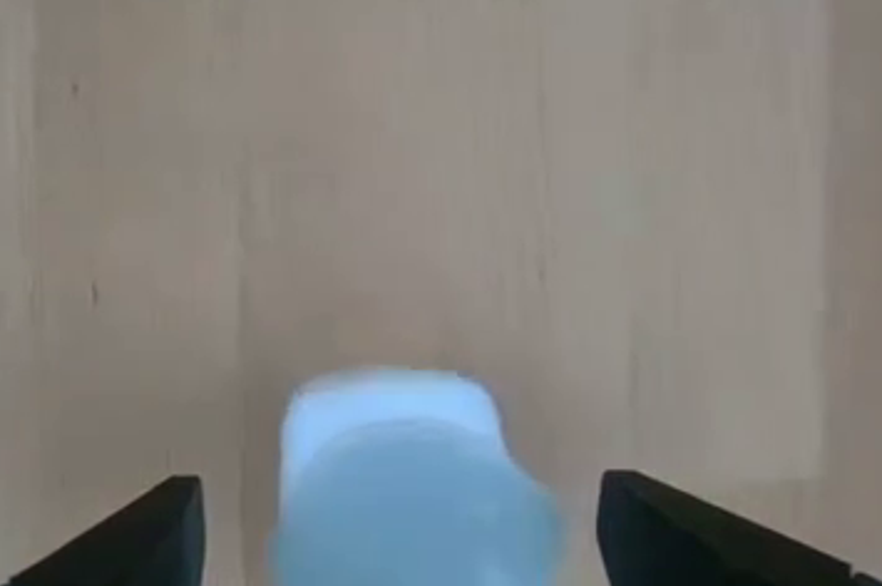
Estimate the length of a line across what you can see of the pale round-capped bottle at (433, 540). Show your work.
Real size ≈ 4.1 cm
Edges: (272, 540), (562, 540)
Apparent size = 562 − 272 = 290 px
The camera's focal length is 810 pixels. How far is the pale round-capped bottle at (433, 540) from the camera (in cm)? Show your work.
Depth = focal length × real size ÷ apparent size = 810 × 4.1 ÷ 290 = 11.5 cm
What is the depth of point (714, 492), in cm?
19.4
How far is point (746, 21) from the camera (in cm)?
18.8
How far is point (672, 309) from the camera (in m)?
0.191
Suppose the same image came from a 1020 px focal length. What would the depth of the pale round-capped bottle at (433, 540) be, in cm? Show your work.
Depth = focal length × real size ÷ apparent size = 1020 × 4.1 ÷ 290 = 14.4 cm
